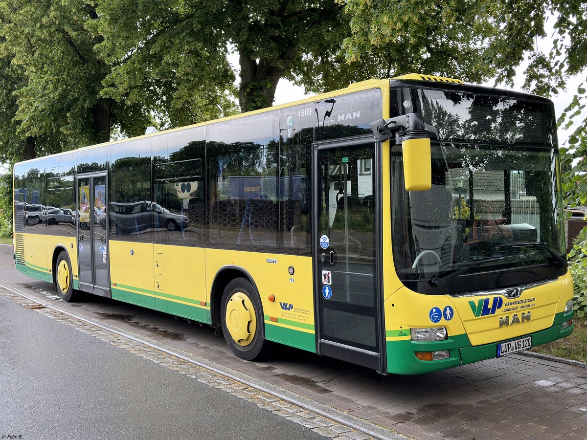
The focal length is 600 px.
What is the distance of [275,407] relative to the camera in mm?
5836

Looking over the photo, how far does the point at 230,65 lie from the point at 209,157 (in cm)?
1260

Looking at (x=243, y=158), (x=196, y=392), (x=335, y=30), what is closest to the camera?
(x=196, y=392)

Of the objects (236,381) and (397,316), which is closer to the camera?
(397,316)

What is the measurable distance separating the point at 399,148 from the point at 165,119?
24.2 metres

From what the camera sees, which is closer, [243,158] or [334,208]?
[334,208]

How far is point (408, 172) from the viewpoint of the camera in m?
4.99

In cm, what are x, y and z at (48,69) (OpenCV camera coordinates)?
(-969, -597, 2383)

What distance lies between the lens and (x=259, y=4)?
696 inches

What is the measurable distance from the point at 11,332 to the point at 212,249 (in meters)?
3.80

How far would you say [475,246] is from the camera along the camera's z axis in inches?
221

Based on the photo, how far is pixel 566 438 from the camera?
491 centimetres

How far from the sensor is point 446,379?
6.72 m

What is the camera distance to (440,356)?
5430 mm

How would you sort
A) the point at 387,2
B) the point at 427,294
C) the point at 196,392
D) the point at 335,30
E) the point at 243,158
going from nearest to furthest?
the point at 427,294
the point at 196,392
the point at 243,158
the point at 387,2
the point at 335,30

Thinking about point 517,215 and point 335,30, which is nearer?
point 517,215

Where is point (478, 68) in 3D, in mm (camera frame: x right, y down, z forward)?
(3744, -3071, 12180)

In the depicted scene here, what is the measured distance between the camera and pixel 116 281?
1064cm

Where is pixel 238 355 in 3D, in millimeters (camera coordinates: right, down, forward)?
(-698, 1738, 7711)

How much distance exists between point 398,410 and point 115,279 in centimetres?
651

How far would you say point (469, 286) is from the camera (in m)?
5.56

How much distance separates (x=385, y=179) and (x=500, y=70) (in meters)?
7.55

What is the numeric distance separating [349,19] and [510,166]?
1289cm
